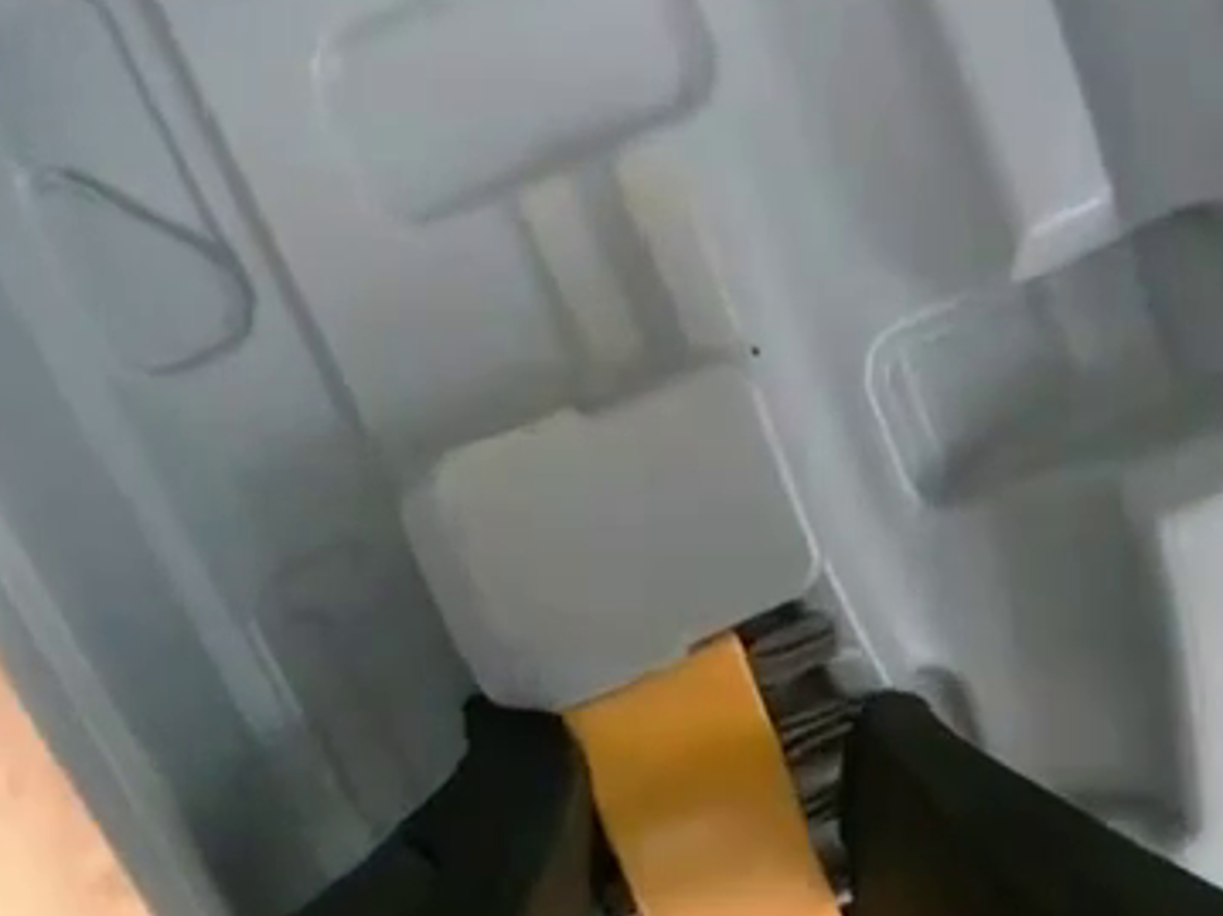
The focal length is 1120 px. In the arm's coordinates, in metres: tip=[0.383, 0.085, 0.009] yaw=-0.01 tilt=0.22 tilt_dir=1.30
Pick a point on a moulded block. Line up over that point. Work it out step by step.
Moulded block: pixel (591, 546)
Where the gripper would land: (745, 748)
Error right in the picture ≈ -0.015 m
Error up in the picture ≈ 0.022 m
Picture right, in the arm's axes = (cos(yaw), sin(yaw)) = (cos(-0.01), sin(-0.01)) = (1.000, -0.010)
Picture up, in the arm's axes = (-sin(yaw), cos(yaw)) = (0.010, 1.000)
Move = error right × picture right + error up × picture up = -0.015 × (1.000, -0.010) + 0.022 × (0.010, 1.000) = (-0.015, 0.022) m
New position = tip + move = (0.383, 0.085) + (-0.015, 0.022) = (0.368, 0.107) m
Length of the move = √((-0.015)² + 0.022²) = 0.027 m
Lined up to begin with (within 0.02 m)? 0.027 ≥ 0.02, so no
